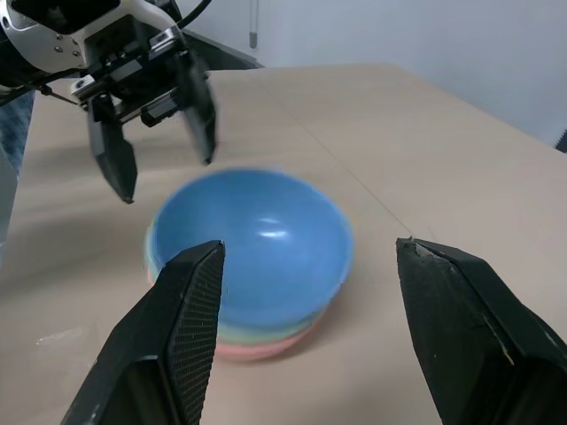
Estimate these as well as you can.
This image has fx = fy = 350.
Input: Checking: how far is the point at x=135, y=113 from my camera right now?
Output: That's 222 mm.
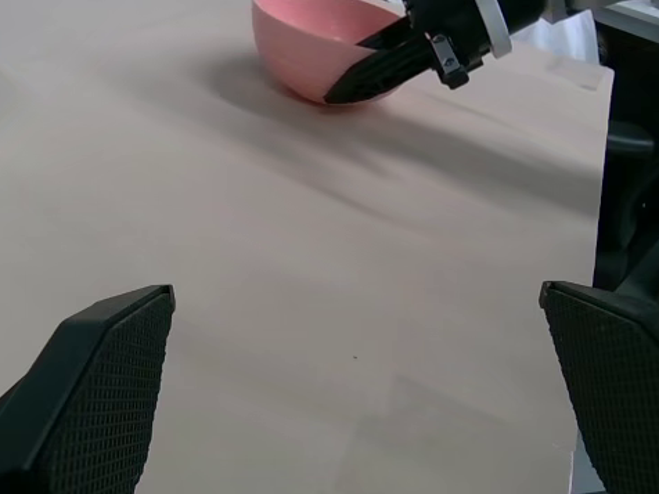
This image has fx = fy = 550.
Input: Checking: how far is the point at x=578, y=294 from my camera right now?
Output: That's 95 mm.
